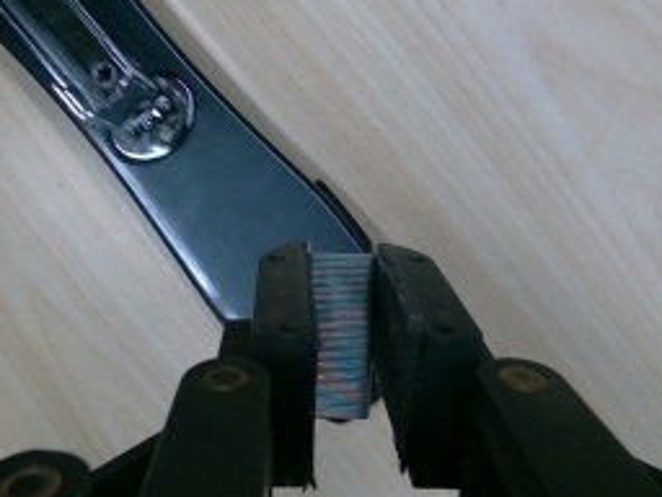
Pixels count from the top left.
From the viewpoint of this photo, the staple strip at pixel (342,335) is 10.0 cm away.
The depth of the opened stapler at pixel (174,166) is 16.6 cm.
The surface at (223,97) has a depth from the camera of 16.5 cm.
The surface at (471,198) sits 17.8 cm from the camera.
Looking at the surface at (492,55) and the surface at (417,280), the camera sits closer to the surface at (417,280).
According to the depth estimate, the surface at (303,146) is 17.9 cm from the camera.
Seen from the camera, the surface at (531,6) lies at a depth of 17.5 cm.
